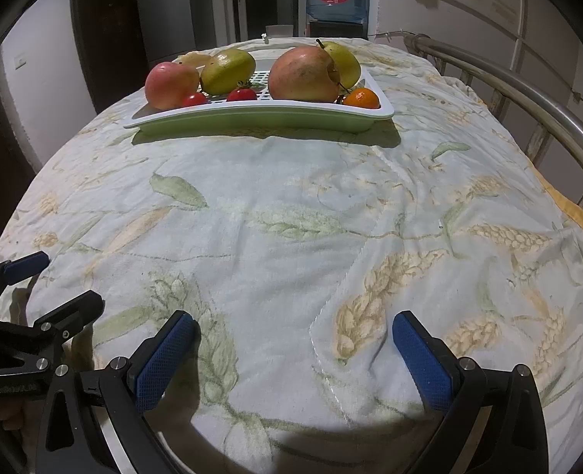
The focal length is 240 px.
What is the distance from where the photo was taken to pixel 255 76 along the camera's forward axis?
33.1 cm

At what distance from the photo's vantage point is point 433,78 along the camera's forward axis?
0.364m

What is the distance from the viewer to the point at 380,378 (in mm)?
82

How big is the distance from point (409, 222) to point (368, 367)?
0.100 meters

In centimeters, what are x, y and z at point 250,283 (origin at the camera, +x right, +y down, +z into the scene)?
(-2.1, 2.4, 11.9)

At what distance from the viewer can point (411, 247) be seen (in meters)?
0.133

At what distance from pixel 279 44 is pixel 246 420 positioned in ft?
2.455

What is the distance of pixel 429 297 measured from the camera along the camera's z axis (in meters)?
0.110

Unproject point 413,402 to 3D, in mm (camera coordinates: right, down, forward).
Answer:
(52, 70, 73)

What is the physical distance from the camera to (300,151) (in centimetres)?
19.5

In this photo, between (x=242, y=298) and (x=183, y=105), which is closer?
(x=242, y=298)

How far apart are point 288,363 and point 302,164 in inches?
5.73

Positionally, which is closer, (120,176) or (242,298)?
(242,298)

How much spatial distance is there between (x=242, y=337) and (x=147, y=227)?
0.103 m

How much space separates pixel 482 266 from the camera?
0.116 metres

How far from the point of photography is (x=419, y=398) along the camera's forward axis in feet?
0.241

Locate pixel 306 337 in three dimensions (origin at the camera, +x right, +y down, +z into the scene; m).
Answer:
(0.007, 0.046, 0.101)

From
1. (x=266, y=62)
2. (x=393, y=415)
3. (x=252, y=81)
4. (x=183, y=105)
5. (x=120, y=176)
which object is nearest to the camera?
(x=393, y=415)

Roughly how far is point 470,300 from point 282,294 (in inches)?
4.27

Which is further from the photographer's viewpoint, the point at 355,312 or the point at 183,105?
the point at 183,105

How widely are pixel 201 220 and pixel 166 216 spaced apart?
0.096ft

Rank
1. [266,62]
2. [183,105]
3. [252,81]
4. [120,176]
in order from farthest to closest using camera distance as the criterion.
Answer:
[266,62], [252,81], [183,105], [120,176]

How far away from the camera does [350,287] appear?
0.117 metres
